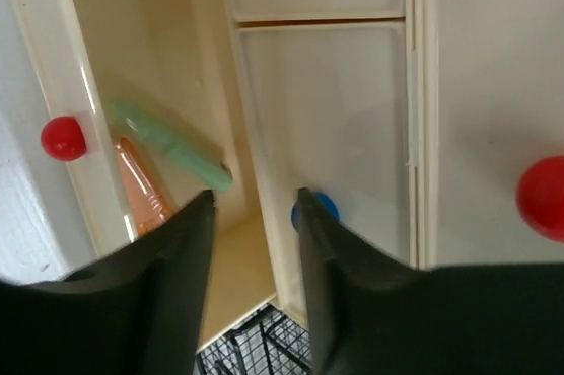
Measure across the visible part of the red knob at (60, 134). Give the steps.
Actual size ≈ 1.8 cm
Edge pixels: (53, 120), (72, 159)
Size in the image = √((72 − 53)² + (159 − 120)²) = 43 px
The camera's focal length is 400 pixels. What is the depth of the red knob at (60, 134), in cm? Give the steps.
Depth = focal length × actual size / size in the image = 400 × 1.8 / 43 = 16.7 cm
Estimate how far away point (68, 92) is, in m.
0.155
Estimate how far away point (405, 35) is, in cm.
10.6
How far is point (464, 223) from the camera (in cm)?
11.4
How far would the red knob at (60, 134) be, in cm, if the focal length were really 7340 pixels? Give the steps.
Depth = focal length × actual size / size in the image = 7340 × 1.8 / 43 = 307.3 cm
